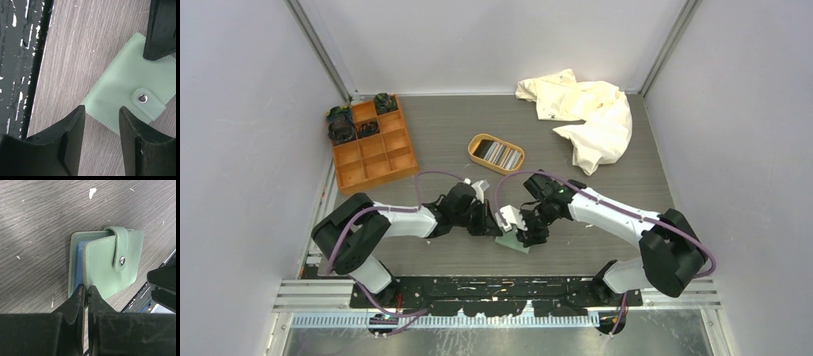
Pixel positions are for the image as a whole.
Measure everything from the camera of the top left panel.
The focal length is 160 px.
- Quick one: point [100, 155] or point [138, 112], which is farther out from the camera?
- The more distant is point [100, 155].
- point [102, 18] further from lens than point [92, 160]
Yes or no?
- no
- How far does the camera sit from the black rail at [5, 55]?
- It's roughly 204 millimeters from the lens.
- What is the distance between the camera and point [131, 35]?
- 176 millimeters.
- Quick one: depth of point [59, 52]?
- Looks like 193 millimeters.
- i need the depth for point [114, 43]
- The camera is 181 millimeters from point [114, 43].
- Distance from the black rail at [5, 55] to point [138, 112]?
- ~173 millimeters
